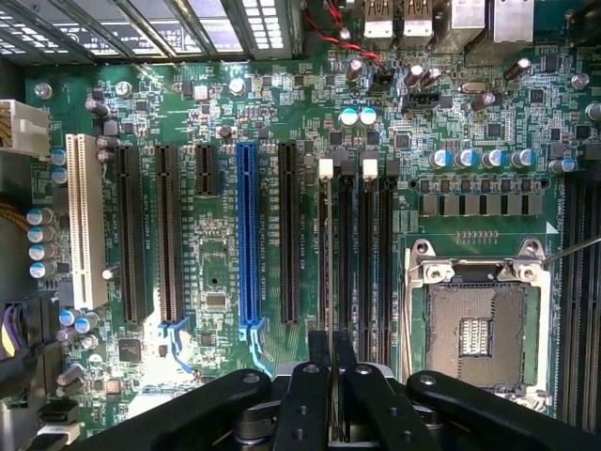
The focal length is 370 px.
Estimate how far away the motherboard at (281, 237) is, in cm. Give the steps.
True size: about 26.7 cm
Edges: (43, 248), (562, 225)
Apparent size = sqrt((562 - 43)^2 + (248 - 225)^2) = 520 px
Depth = focal length * true size / apparent size = 370 * 26.7 / 520 = 19.0 cm
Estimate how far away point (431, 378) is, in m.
0.103
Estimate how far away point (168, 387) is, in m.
0.198
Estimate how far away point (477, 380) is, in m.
0.191
